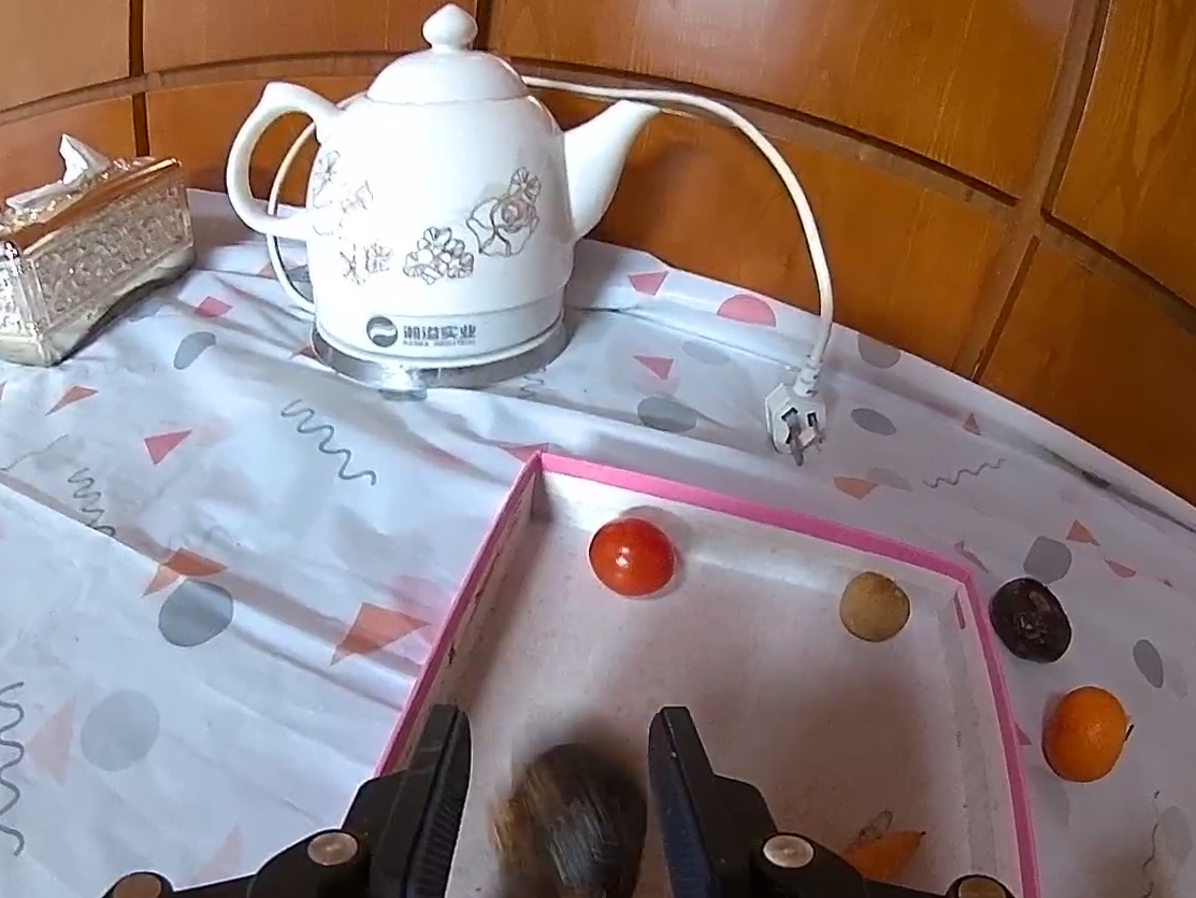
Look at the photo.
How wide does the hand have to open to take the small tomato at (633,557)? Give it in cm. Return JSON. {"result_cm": 2.9}
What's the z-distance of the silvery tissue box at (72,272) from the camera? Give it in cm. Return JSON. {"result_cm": 32.2}
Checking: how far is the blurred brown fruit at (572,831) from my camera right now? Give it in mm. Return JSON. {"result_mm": 165}
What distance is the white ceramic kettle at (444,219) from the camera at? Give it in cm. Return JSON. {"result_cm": 27.5}
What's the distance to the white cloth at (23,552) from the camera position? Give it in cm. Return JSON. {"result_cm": 22.3}
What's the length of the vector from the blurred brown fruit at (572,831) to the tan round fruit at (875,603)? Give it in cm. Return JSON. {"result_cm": 14.0}
